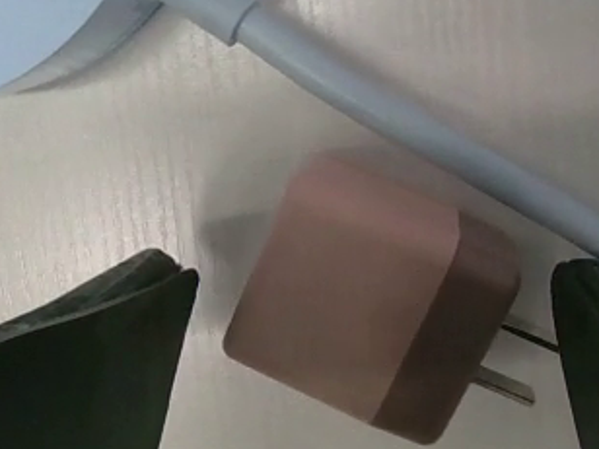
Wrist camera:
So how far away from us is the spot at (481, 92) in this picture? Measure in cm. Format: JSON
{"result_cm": 14.8}

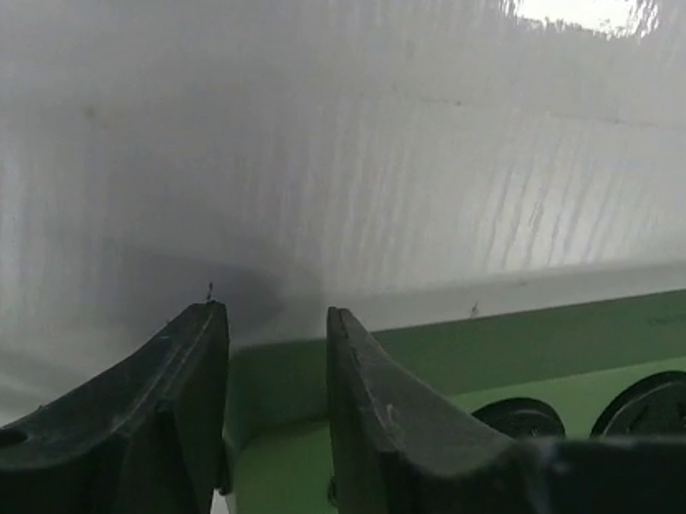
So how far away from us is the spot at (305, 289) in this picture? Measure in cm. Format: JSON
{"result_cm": 16.4}

